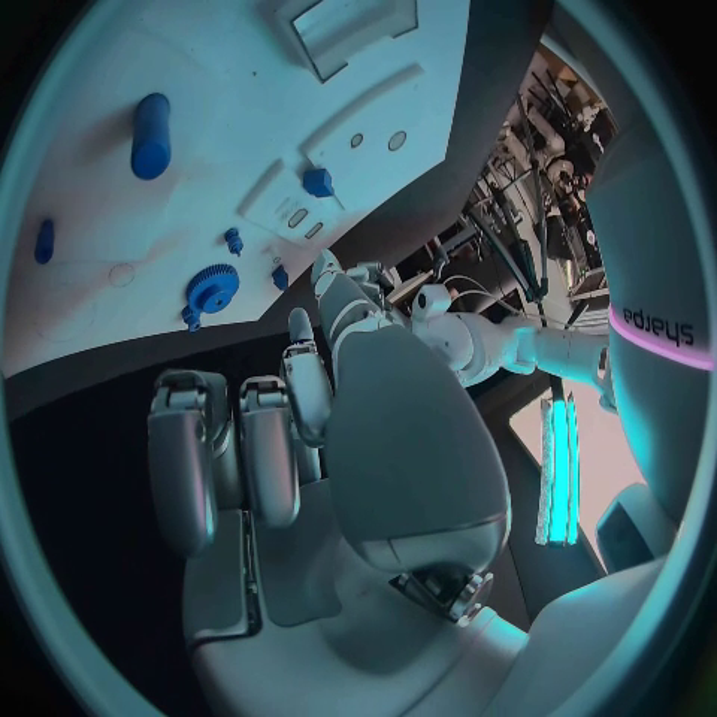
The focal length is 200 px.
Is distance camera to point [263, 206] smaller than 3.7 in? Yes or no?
no

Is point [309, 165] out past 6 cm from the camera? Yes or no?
yes

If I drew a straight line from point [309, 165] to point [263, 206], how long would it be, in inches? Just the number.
2

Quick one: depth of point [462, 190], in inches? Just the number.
14

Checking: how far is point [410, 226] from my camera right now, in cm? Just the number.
41

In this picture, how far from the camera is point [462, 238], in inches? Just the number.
44

